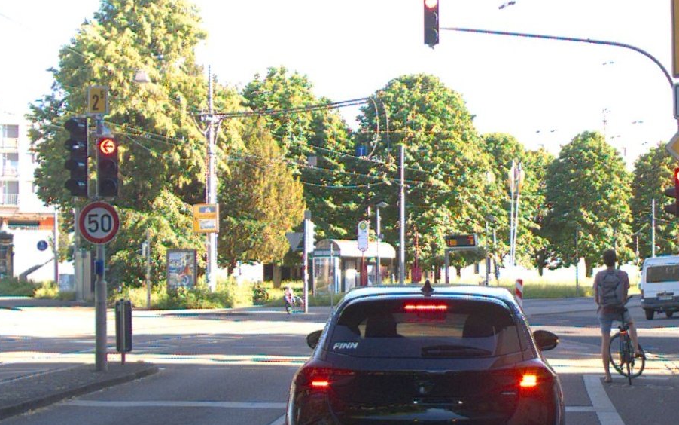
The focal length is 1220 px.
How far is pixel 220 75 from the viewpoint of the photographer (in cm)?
6611

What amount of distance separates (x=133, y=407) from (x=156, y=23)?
4765cm

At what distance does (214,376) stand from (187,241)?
4395cm

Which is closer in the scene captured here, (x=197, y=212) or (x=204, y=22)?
(x=197, y=212)

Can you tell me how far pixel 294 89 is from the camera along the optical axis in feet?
255

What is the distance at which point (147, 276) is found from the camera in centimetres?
5733

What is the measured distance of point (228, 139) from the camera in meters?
61.3

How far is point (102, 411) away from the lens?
45.2 ft

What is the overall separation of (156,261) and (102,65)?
30.2 feet

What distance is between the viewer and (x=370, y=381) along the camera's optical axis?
23.0 feet

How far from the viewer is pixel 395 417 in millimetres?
6906

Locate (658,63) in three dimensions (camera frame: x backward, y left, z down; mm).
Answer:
(-17310, -4588, -2059)

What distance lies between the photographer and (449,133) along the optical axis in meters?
74.8

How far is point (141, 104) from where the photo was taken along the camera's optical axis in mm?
59855

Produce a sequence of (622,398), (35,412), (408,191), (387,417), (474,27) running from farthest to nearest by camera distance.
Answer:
(408,191), (474,27), (622,398), (35,412), (387,417)

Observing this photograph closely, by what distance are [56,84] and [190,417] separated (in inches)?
1888

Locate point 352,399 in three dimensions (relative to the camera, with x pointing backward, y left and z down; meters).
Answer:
(-7.02, -0.08, 1.03)

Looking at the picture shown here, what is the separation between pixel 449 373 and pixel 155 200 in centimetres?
5513

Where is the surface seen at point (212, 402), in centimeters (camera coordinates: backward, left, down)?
(-1454, 150, 214)

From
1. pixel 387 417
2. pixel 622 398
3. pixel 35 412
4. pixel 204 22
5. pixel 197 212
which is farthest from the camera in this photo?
pixel 204 22

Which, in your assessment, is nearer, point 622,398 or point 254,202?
point 622,398

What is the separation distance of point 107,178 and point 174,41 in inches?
312

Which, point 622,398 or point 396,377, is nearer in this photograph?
point 396,377
